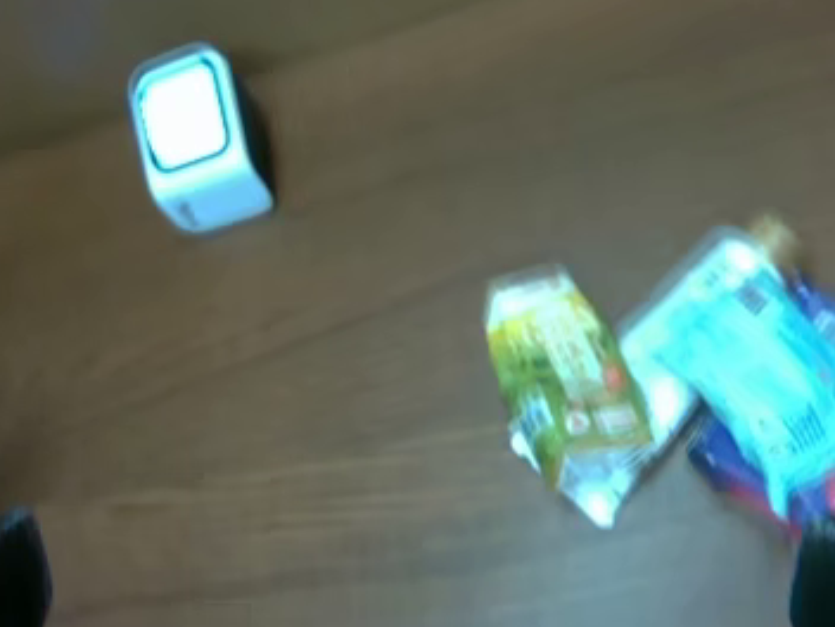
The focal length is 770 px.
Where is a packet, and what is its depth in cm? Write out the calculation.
Position in the image: (589, 438)
Endpoints: (489, 287), (630, 488)
Size in pixels = √((630 − 489)² + (488 − 287)²) = 246 px
True size ≈ 14.9 cm
Distance from the camera = focal length × true size ÷ size in pixels = 770 × 14.9 ÷ 246 = 46.6 cm
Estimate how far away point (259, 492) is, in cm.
55.2
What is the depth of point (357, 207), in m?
0.63
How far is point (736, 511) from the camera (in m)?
0.45
